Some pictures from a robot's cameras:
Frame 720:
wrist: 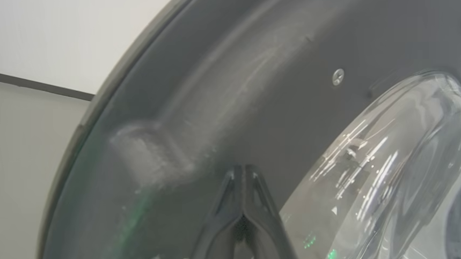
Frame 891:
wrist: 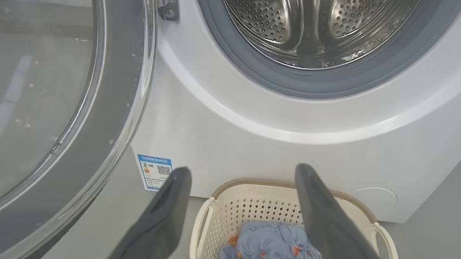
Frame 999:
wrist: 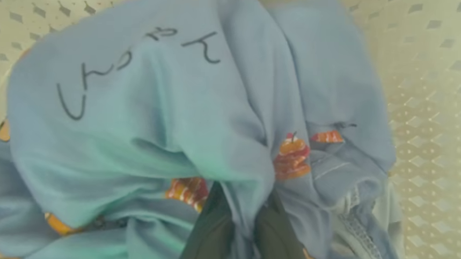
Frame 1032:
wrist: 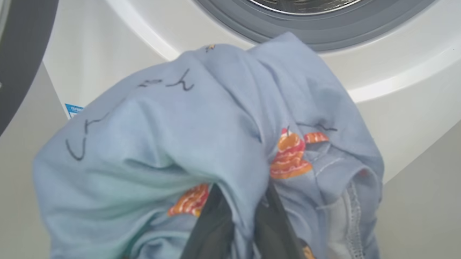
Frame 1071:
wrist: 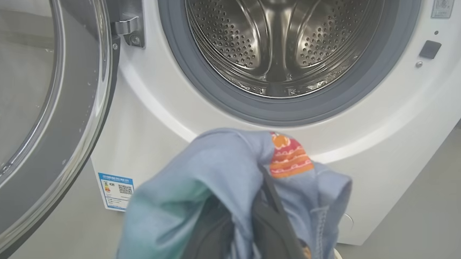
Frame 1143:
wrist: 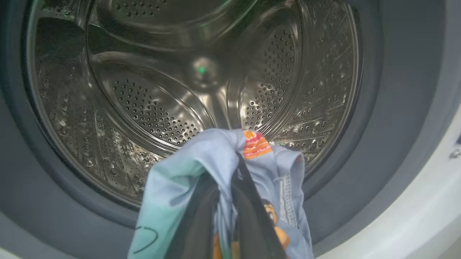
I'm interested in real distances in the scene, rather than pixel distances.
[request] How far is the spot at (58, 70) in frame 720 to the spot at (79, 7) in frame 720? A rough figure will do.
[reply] The distance separating the spot at (58, 70) in frame 720 and the spot at (79, 7) in frame 720 is roughly 0.23 m.
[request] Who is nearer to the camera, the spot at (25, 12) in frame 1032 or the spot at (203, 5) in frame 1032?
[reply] Between the spot at (25, 12) in frame 1032 and the spot at (203, 5) in frame 1032, the one closer to the camera is the spot at (25, 12) in frame 1032.
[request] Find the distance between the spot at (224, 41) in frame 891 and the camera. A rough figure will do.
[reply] Seen from the camera, the spot at (224, 41) in frame 891 lies at a depth of 0.36 m.
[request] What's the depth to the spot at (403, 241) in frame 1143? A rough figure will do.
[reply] In camera coordinates, the spot at (403, 241) in frame 1143 has a depth of 0.17 m.
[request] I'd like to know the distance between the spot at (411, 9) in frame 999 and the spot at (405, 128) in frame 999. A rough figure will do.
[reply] The 3D distance between the spot at (411, 9) in frame 999 and the spot at (405, 128) in frame 999 comes to 0.06 m.
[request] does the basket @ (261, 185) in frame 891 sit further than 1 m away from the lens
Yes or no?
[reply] No.
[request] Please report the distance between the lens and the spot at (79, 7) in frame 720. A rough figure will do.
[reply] As far as I can tell, the spot at (79, 7) in frame 720 is 0.86 m from the camera.
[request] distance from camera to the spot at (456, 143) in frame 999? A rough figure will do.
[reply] The range from the camera to the spot at (456, 143) in frame 999 is 0.11 m.
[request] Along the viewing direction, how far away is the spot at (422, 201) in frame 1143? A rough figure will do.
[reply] Seen from the camera, the spot at (422, 201) in frame 1143 lies at a depth of 0.15 m.
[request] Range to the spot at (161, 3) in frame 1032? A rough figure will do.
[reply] Seen from the camera, the spot at (161, 3) in frame 1032 lies at a depth of 0.29 m.
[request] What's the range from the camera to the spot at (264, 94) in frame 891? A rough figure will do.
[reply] Relative to the camera, the spot at (264, 94) in frame 891 sits at a depth of 0.40 m.
